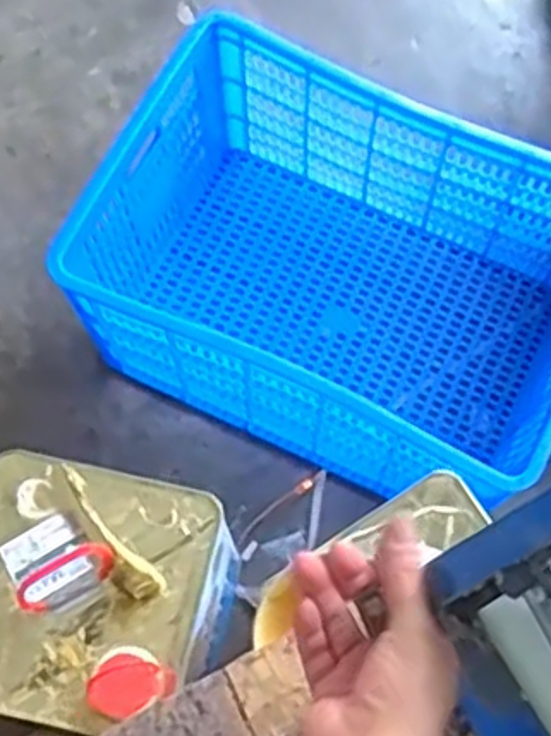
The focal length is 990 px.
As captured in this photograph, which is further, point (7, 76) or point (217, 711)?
point (7, 76)

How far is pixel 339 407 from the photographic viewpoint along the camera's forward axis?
3.863 ft

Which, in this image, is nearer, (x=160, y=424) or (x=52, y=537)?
(x=52, y=537)

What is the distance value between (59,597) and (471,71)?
1.080 m

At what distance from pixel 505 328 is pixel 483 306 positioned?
0.046 metres

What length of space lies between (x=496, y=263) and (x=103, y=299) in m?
0.589

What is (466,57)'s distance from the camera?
1.587 metres

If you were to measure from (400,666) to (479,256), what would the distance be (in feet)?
3.404

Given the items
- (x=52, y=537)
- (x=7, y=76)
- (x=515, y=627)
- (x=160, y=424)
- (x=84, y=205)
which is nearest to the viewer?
(x=515, y=627)

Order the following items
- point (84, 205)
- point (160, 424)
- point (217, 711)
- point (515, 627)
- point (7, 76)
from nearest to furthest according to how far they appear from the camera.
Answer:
point (515, 627)
point (217, 711)
point (84, 205)
point (160, 424)
point (7, 76)

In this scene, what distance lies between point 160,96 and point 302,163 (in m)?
0.312

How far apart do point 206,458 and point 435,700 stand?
36.96 inches

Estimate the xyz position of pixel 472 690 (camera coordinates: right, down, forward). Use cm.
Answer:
(11.6, 18.8, 58.0)

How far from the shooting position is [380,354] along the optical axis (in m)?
1.411

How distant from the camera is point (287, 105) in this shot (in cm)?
132.4

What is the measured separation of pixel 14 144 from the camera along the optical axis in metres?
1.537

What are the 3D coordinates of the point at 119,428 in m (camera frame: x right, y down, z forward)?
(-0.216, 0.083, 1.393)

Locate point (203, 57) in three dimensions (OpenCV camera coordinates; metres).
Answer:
(-0.092, -0.398, 1.260)

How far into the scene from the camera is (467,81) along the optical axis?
62.65 inches

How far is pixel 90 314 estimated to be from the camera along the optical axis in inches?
47.29

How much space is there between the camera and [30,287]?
1.453 metres

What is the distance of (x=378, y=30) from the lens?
1.651 meters

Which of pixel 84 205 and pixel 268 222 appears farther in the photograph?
pixel 268 222
